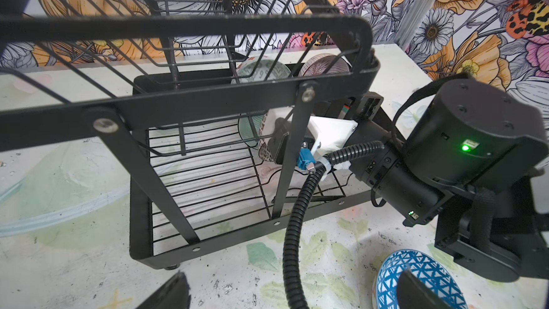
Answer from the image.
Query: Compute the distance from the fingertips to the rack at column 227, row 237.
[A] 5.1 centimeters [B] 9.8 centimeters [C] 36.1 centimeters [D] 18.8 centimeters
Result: D
